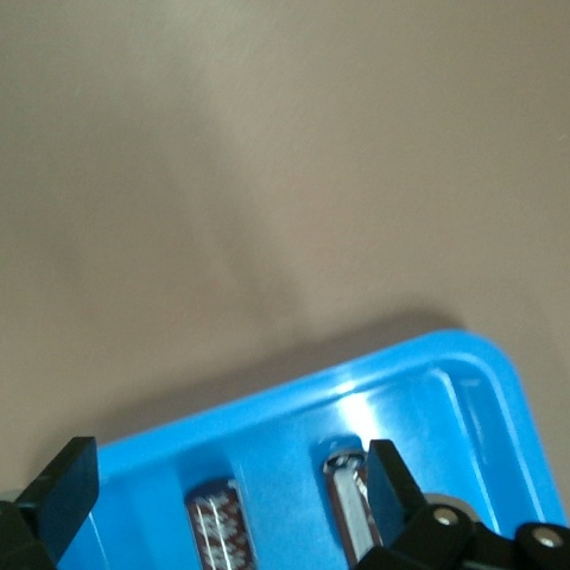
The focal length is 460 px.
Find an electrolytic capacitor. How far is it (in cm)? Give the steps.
Position in the image: (214, 507)
Opposite edges: (194, 535), (245, 522)
Size in the image = sqrt((245 - 194)**2 + (535 - 522)**2) = 53 px
True size ~ 2.7 cm
Distance from the camera = focal length * true size / size in the image = 460 * 2.7 / 53 = 23.4 cm
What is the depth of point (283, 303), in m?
0.26
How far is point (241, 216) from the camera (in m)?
0.26
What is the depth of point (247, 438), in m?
0.26
